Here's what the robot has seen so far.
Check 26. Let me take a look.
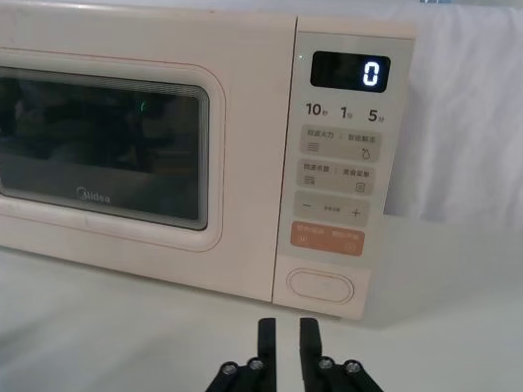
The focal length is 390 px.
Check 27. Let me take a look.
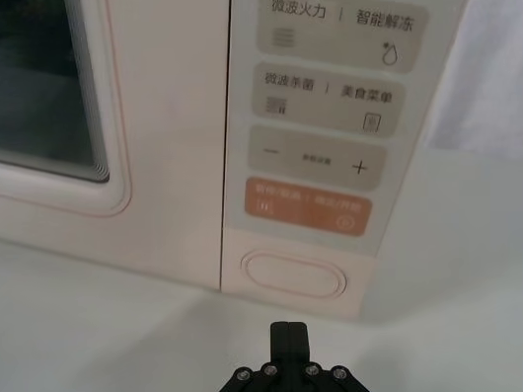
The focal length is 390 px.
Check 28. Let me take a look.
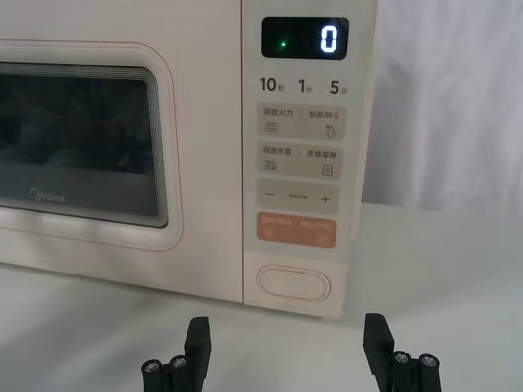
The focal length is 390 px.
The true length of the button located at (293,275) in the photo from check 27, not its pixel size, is 5.6 cm.
